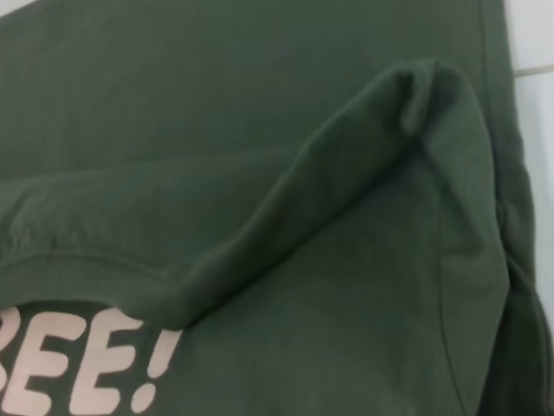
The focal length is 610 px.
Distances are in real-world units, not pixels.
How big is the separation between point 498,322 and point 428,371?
0.033 metres

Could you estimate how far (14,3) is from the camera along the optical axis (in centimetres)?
54.9

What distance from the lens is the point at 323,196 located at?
0.948ft

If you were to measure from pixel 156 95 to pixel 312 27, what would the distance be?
0.109 m

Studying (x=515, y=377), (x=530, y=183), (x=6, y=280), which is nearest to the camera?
(x=515, y=377)

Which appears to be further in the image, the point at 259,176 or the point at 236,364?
the point at 259,176

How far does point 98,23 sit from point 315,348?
33.2 cm

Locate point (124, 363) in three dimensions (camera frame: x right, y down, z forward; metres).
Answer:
(-0.074, 0.075, 0.298)

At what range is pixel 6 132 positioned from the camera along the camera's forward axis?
447 mm

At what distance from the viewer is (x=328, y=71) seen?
1.135 ft

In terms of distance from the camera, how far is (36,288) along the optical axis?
34.8 centimetres

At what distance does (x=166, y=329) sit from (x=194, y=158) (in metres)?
0.103

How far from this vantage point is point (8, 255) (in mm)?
368

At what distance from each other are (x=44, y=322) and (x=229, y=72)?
7.09 inches

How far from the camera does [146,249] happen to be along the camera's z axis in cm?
32.5

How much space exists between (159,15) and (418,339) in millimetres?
312

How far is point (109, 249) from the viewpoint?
1.092 feet

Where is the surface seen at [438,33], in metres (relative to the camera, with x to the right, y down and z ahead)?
(0.086, -0.093, 0.327)

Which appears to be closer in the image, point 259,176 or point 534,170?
point 534,170

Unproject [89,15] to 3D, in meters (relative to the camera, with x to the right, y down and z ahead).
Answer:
(-0.145, -0.149, 0.486)

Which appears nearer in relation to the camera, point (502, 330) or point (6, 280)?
point (502, 330)

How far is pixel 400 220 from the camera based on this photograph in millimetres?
275

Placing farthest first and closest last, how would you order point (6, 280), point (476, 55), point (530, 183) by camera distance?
1. point (6, 280)
2. point (476, 55)
3. point (530, 183)
